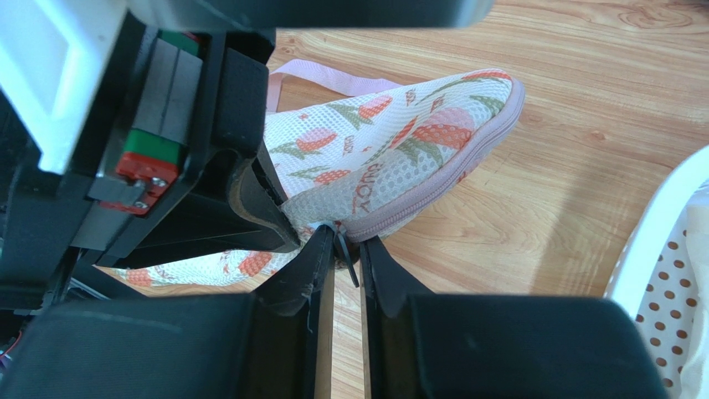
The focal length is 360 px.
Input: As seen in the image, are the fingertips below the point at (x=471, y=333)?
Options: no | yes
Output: no
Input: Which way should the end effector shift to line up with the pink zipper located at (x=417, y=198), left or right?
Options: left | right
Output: right
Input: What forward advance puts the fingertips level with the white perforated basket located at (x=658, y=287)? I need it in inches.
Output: 0.9 in.
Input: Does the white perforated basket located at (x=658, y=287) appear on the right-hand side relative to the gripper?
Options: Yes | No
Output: Yes
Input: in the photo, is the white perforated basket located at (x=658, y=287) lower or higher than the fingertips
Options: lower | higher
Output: lower
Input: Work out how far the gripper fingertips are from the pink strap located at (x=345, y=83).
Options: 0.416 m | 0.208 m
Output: 0.208 m
